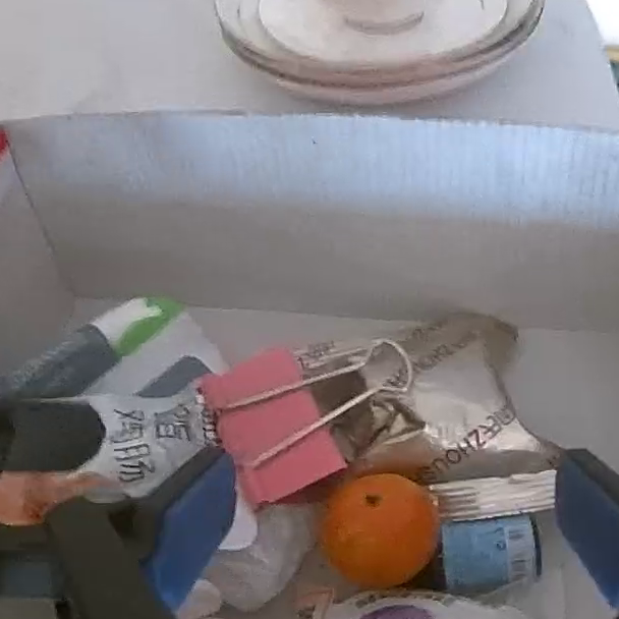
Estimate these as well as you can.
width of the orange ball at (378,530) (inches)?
1.4 in.
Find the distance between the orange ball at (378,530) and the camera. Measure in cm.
21.9 cm.
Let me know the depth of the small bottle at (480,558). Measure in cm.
23.2 cm.
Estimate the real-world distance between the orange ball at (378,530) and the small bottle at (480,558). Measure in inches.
1.5 in.
